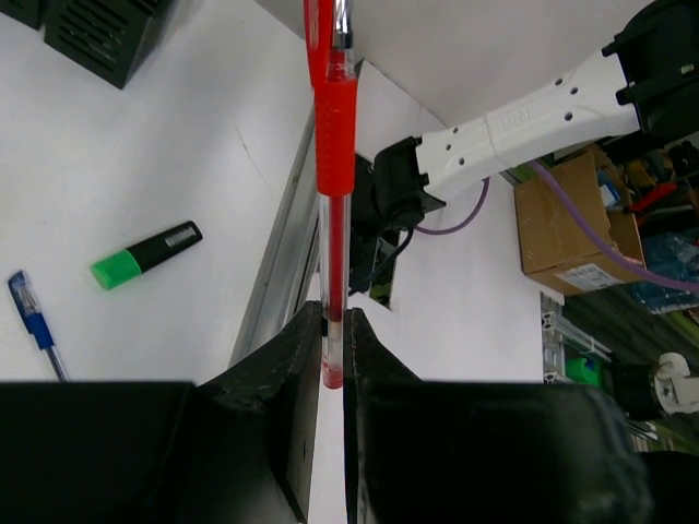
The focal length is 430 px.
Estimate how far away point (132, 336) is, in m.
0.379
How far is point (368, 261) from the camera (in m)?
0.558
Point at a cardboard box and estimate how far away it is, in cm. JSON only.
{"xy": [561, 259], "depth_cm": 76.0}
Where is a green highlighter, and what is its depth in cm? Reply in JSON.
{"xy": [149, 253], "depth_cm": 39.4}
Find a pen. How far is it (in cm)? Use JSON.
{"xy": [20, 289], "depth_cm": 33.5}
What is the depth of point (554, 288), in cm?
86.5
